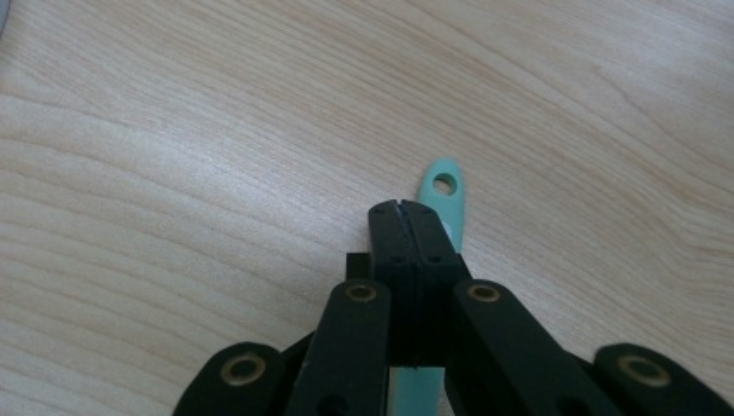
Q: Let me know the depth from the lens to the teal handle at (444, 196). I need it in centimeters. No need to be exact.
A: 12 cm
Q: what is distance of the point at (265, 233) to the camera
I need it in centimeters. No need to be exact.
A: 12 cm
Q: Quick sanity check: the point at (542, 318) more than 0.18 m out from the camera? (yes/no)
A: no
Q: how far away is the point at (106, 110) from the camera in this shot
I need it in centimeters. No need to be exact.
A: 12 cm
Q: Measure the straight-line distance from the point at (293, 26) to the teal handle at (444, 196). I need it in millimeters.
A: 80 mm
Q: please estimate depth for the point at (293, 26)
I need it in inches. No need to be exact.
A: 5 in
